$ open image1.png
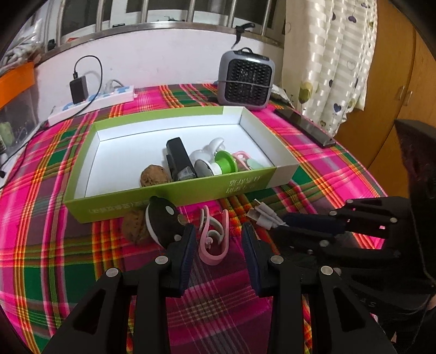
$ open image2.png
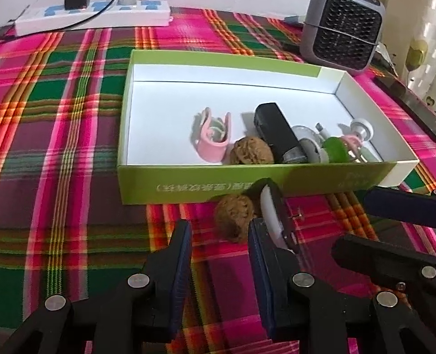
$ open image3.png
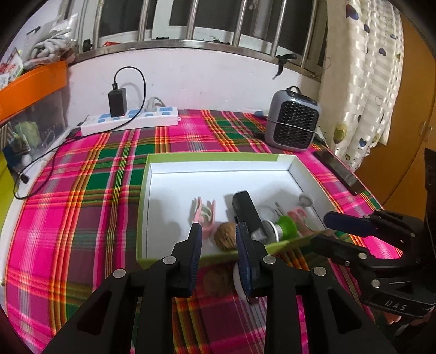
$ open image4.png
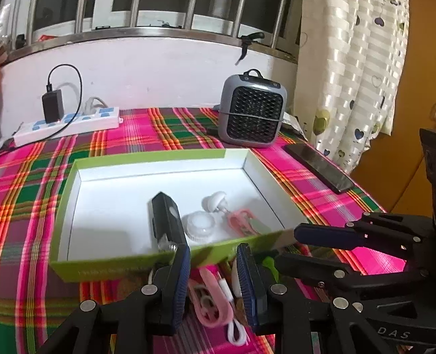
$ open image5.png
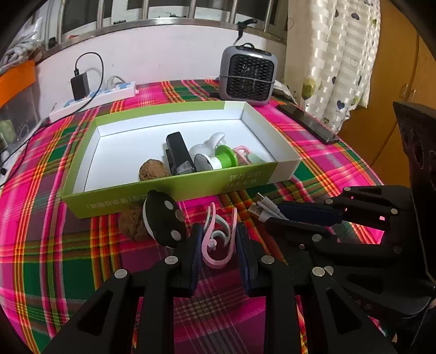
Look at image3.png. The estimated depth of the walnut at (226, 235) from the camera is 0.153 metres.
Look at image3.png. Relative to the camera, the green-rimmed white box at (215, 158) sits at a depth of 0.243 metres.
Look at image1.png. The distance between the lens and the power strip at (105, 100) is 0.297 metres.
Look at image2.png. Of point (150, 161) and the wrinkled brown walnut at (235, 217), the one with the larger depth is point (150, 161).
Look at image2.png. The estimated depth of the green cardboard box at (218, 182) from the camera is 0.162 metres.
